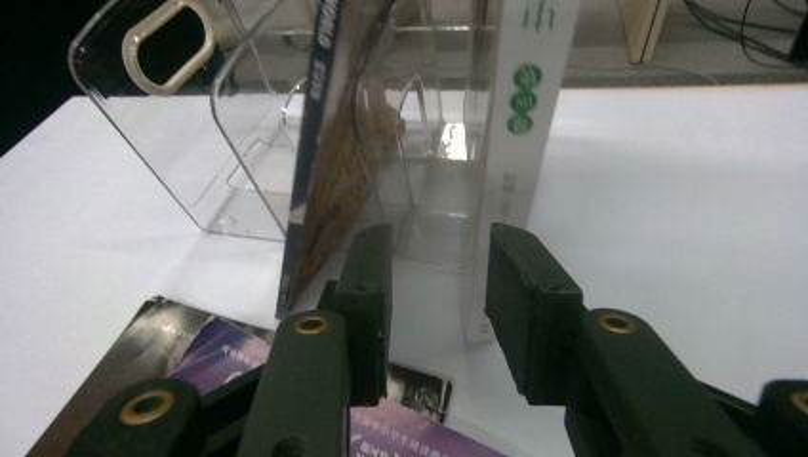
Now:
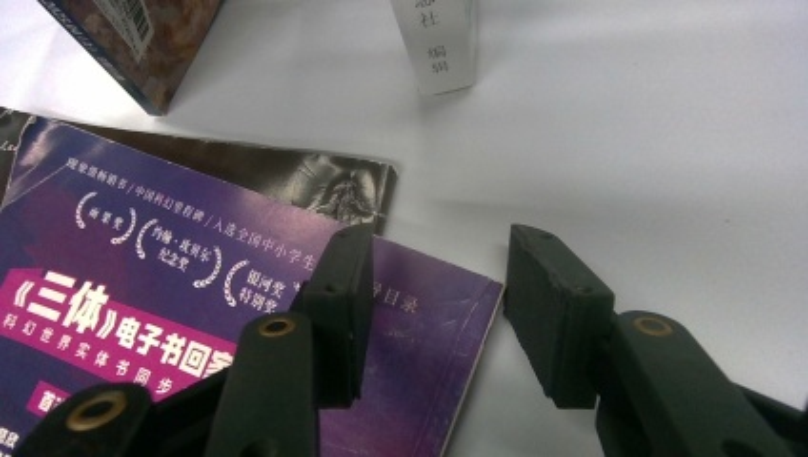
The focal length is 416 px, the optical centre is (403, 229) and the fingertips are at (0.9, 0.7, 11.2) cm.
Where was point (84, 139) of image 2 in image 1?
[237, 333]
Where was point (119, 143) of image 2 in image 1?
[262, 339]
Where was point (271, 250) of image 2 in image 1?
[378, 430]
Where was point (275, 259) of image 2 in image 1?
[381, 437]
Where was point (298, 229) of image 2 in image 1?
[397, 417]
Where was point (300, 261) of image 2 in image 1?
[398, 439]
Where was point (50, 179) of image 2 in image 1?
[208, 359]
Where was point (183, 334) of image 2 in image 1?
out of view
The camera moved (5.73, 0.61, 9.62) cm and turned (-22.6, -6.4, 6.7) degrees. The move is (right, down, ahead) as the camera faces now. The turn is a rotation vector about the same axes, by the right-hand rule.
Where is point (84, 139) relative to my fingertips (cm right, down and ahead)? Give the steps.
Match in image 1: (237, 333)
Lens distortion: small
With the camera's turn undone = (237, 333) rotated by (22.6, 6.4, -6.7) degrees = (296, 181)
Disparity in x = 296 - 84 = 212 px
Pixels from centre = 296 - 403 = -107 px
Depth = (focal length * move right - pixels from centre * move ahead) / disparity = (416 * 5.73 - (-107) * 9.62) / 212 = (2383.68 - (-1029.34)) / 212 = 3413.02 / 212 = 16.1 cm
Right of the camera ~ -12.5 cm
Down from the camera ~ -3.5 cm
From the fingertips = (right, down, depth) - fingertips = (-12.5, -3.5, 16.1) - (0.9, 0.7, 11.2) = (-13.4, -4.2, 4.9) cm
Between the fingers? no
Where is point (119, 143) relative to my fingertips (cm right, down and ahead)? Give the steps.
Match in image 1: (262, 339)
Lens distortion: small
With the camera's turn undone = (262, 339) rotated by (22.6, 6.4, -6.7) degrees = (319, 184)
Disparity in x = 319 - 119 = 200 px
Pixels from centre = 319 - 403 = -84 px
Depth = (focal length * move right - pixels from centre * move ahead) / disparity = (416 * 5.73 - (-84) * 9.62) / 200 = (2383.68 - (-808.08)) / 200 = 3191.76 / 200 = 16.0 cm
Right of the camera = (x - centre x) * depth / focal length = (119 - 403) * 16.0 / 416 = -10.9 cm
Down from the camera = (y - centre y) * depth / focal length = (143 - 229) * 16.0 / 416 = -3.3 cm
From the fingertips = (right, down, depth) - fingertips = (-10.9, -3.3, 16.0) - (0.9, 0.7, 11.2) = (-11.8, -4.0, 4.8) cm
Between the fingers? no
